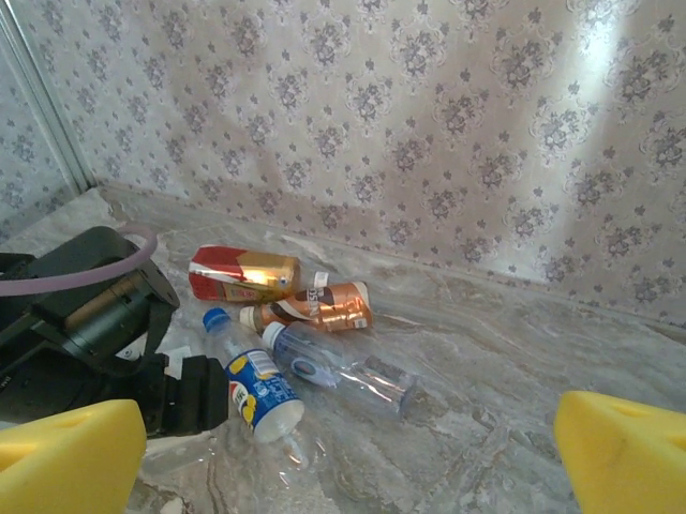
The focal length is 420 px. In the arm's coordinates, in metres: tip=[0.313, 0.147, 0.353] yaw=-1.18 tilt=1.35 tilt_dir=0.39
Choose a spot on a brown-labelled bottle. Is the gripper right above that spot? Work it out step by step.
Brown-labelled bottle: pixel (334, 307)
Going straight down, the gripper lands: below the image
Gap right in the image ≈ -0.012 m
Gap up in the image ≈ 0.307 m
Image right, in the arm's axes = (cos(yaw), sin(yaw)) = (cos(-1.18), sin(-1.18)) = (0.381, -0.925)
Image up, in the arm's axes = (-sin(yaw), cos(yaw)) = (0.925, 0.381)
Move = gap right × image right + gap up × image up = -0.012 × (0.381, -0.925) + 0.307 × (0.925, 0.381) = (0.279, 0.128) m
New position = tip + move = (0.313, 0.147) + (0.279, 0.128) = (0.592, 0.275) m
Length of the move = √(0.279² + 0.128²) = 0.307 m
Lined up (within 0.02 m)? 0.307 ≥ 0.02, so no
